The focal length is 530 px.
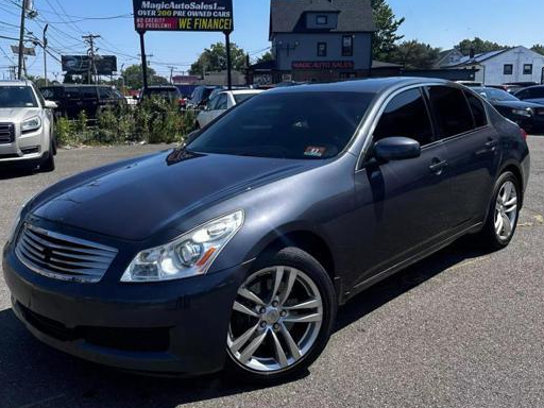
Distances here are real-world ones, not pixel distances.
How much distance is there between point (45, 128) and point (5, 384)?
7.74 m

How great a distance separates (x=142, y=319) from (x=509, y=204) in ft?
13.3

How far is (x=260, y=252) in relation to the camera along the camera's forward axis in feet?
9.07

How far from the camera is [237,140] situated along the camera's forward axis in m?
4.06

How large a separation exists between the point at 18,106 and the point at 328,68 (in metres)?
41.4

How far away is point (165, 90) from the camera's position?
25.9m

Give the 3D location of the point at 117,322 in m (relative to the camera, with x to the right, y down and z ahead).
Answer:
(-0.74, 0.56, 2.54)

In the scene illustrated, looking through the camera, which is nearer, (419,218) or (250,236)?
(250,236)

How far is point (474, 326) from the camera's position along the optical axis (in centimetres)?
362

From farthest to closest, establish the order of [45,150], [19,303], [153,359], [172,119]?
[172,119] > [45,150] > [19,303] > [153,359]

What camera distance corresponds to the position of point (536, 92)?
2033 cm

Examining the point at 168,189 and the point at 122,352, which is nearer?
the point at 122,352

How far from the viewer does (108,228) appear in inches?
108

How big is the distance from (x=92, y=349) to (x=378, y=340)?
177 cm

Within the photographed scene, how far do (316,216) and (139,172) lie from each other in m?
1.33

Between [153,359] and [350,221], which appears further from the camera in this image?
[350,221]

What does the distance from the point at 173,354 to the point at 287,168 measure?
1313 millimetres

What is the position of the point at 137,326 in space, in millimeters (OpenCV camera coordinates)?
(-639, 582, 2528)

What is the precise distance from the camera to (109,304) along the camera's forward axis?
99.5 inches

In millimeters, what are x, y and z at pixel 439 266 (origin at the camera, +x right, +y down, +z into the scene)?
(1514, 561, 4805)

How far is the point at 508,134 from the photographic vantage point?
17.0 feet

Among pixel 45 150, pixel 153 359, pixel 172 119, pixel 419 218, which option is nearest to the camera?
pixel 153 359

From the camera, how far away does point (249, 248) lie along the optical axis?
2696mm
